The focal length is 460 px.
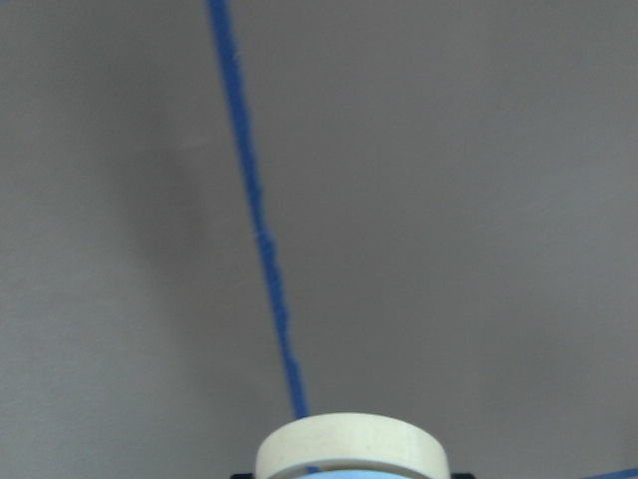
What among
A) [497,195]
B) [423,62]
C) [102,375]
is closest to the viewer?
[423,62]

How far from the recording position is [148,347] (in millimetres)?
293

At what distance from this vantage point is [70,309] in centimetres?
27.8

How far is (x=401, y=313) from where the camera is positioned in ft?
0.972

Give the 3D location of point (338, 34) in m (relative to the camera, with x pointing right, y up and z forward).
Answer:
(0.010, 0.101, 0.227)

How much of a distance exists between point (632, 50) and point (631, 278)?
143 mm

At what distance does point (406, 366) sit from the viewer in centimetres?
31.4

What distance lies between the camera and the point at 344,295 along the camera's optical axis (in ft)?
0.944

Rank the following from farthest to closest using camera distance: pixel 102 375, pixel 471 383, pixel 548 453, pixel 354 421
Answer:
1. pixel 548 453
2. pixel 471 383
3. pixel 102 375
4. pixel 354 421

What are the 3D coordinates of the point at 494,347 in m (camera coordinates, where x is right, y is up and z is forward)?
(0.119, -0.072, 0.313)

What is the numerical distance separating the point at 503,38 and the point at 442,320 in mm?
169

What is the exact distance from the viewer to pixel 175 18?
0.715ft

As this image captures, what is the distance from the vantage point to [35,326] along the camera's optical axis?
28.1 centimetres

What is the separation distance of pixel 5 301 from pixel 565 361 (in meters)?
0.364

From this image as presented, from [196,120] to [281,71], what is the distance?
5.0 cm

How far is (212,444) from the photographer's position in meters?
0.330

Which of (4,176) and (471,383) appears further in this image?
(471,383)

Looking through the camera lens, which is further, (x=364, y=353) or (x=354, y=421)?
(x=364, y=353)

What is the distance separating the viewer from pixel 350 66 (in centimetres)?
23.3

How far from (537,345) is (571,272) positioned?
0.057 meters

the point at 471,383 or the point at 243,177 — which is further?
the point at 471,383

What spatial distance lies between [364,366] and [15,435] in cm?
24.4

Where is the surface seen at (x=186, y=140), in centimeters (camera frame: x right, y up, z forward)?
(-6.9, 5.3, 24.2)
